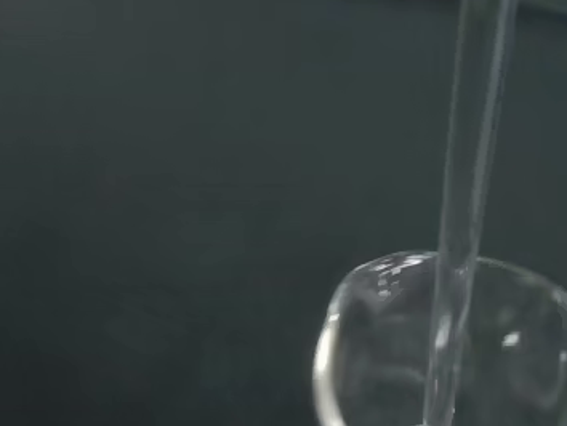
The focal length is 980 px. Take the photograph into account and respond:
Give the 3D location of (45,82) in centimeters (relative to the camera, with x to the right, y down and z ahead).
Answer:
(-10.6, -5.9, 43.3)

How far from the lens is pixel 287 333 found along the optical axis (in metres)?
0.349

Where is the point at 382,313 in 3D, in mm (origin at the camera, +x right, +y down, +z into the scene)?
(26, 26, 257)

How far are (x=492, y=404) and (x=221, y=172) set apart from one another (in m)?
0.160

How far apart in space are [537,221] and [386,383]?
0.416 ft

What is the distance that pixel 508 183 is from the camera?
1.274ft

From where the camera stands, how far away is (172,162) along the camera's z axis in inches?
15.79

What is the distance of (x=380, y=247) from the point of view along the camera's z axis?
37.1 cm

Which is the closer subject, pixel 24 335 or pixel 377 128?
pixel 24 335

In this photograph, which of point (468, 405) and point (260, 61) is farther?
point (260, 61)

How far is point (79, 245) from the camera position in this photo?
37.6 centimetres

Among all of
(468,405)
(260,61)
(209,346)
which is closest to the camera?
(468,405)

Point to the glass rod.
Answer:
(462, 212)

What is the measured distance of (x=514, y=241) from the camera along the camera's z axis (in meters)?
0.371

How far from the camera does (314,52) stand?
0.438 m

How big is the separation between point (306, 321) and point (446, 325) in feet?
0.311

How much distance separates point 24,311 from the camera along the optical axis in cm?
35.8

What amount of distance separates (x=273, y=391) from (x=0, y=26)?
9.16 inches
